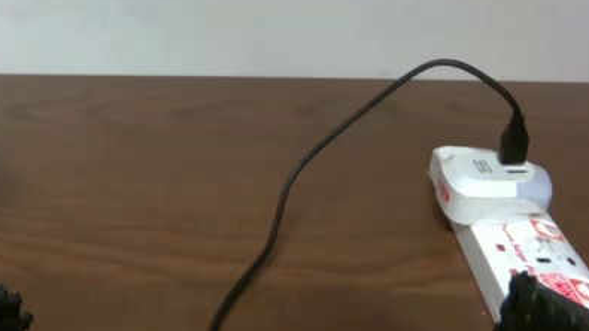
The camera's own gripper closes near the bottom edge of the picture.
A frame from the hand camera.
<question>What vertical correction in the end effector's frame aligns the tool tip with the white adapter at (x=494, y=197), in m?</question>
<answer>Down: 0.089 m</answer>
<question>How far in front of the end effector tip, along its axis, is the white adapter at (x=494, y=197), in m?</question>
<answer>0.207 m</answer>
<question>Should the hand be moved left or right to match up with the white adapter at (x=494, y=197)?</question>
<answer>Right</answer>
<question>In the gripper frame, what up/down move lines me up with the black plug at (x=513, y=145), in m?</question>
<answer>Down: 0.060 m</answer>
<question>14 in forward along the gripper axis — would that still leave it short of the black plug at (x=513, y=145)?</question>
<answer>No</answer>
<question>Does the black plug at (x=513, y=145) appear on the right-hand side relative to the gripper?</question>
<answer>Yes</answer>
